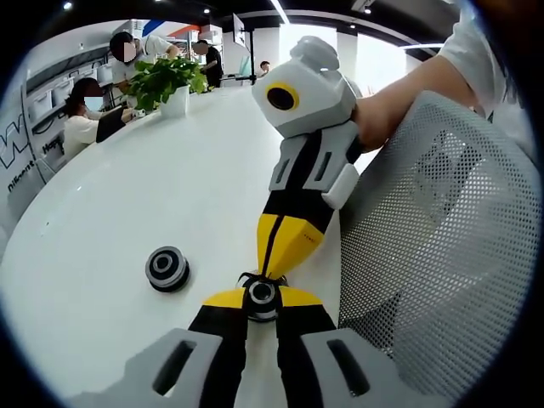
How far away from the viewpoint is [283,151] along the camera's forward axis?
6.72 inches

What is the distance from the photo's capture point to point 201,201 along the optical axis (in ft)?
0.729

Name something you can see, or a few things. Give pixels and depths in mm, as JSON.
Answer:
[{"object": "small metal wheel", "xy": [261, 294], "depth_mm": 124}]

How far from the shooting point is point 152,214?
8.02 inches

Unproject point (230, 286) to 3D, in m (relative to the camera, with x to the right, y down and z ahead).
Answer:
(-0.034, 0.068, 0.141)

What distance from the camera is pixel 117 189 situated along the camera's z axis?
9.78 inches

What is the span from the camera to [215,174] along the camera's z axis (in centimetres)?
26.8

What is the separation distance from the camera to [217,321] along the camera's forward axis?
0.223 feet

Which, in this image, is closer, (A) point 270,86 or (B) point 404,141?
(A) point 270,86

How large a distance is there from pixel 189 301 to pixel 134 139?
60.6 cm

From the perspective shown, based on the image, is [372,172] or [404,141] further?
[372,172]

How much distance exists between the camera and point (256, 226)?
193 mm

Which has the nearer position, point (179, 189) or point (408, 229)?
point (408, 229)

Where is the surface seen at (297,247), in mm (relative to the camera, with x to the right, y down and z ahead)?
(18, 27, 114)

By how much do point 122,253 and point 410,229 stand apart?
0.307 meters

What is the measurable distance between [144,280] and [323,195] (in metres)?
0.181

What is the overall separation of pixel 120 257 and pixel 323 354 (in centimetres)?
22.2

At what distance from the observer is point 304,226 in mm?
111
